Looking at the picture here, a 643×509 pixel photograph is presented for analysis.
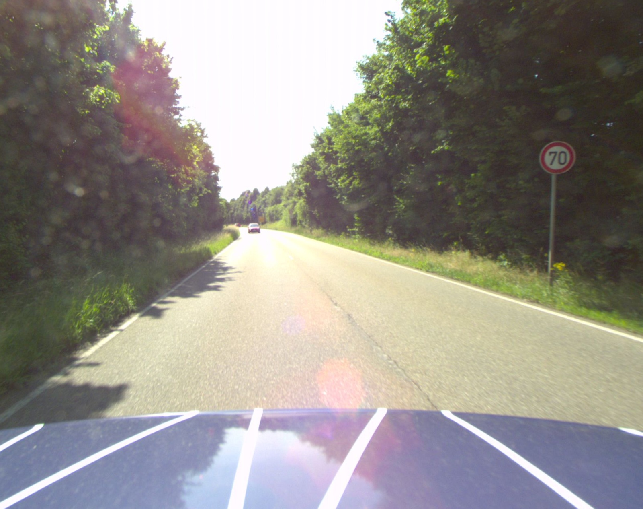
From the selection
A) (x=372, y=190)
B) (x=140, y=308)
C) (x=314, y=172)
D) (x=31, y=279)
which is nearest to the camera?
(x=140, y=308)

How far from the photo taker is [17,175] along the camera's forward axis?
7110 mm

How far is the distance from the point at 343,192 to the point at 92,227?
18.3 m

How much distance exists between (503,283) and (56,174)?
12.2m

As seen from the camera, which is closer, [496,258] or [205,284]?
[205,284]

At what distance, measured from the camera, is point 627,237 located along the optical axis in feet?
29.5

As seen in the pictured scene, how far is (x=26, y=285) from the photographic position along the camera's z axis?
25.8ft

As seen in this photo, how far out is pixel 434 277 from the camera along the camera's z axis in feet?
36.8

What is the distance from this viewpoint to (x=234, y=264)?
14.3 metres

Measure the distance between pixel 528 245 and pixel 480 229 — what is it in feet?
8.61

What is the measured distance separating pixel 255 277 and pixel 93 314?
609 cm

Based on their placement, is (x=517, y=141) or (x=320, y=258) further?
(x=320, y=258)

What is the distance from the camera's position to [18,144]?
323 inches

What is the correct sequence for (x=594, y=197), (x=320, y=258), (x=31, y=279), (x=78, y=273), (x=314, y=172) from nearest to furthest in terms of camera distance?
(x=31, y=279) < (x=78, y=273) < (x=594, y=197) < (x=320, y=258) < (x=314, y=172)

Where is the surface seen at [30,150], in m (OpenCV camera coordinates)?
(-7.60, -2.68, 8.21)

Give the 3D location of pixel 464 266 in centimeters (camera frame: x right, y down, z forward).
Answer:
(388, 30, 1128)

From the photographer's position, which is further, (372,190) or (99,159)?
(372,190)

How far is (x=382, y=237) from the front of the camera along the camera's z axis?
23030mm

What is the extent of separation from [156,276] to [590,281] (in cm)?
1027

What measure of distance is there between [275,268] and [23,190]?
8018mm

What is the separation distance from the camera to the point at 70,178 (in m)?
10.7

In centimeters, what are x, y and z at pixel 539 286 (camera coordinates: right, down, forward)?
(400, 57, 786)

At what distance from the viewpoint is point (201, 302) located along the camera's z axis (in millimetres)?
7588
